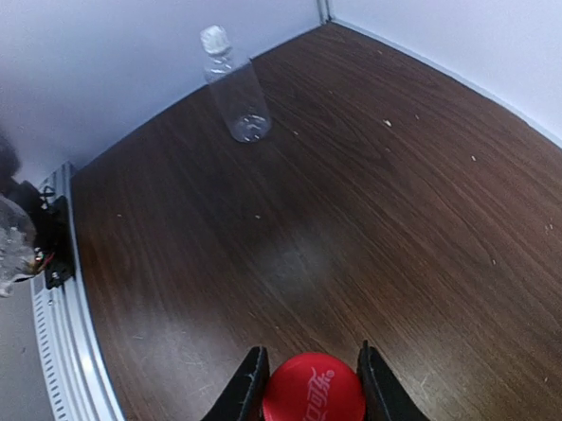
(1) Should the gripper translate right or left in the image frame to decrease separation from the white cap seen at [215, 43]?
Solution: left
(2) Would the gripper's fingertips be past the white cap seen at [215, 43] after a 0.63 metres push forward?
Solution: Yes.
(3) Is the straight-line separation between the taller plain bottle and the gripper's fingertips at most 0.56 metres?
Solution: Yes.
